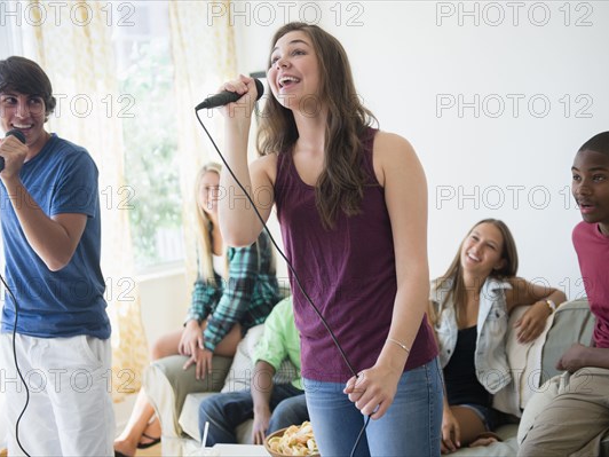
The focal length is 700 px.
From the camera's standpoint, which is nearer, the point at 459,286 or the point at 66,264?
the point at 66,264

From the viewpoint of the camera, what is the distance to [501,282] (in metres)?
2.64

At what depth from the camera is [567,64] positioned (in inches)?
109

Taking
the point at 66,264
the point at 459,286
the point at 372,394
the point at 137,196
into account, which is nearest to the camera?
the point at 372,394

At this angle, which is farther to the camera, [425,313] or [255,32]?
[255,32]

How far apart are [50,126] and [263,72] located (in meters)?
1.26

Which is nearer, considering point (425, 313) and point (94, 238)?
point (425, 313)

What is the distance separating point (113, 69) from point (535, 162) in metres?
2.16

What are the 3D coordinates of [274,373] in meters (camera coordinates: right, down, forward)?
(-0.12, 0.59, 2.84)

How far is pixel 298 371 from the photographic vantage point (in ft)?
9.51

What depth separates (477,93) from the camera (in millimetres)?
3039

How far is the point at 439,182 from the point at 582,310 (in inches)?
39.6

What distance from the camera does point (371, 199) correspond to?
135 centimetres

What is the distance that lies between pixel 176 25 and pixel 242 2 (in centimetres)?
47

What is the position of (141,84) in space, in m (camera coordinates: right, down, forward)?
(-0.93, -0.82, 4.00)

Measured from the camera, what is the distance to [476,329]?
263 cm

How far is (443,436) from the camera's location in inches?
93.4

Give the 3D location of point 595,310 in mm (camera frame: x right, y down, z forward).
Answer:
(910, 258, 2157)

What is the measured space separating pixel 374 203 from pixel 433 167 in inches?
78.2

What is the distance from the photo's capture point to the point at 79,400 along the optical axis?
1.89 metres

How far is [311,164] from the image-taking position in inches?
57.0

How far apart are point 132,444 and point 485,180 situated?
200 cm

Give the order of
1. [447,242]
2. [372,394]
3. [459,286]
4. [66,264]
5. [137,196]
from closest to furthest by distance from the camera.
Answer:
1. [372,394]
2. [66,264]
3. [459,286]
4. [447,242]
5. [137,196]
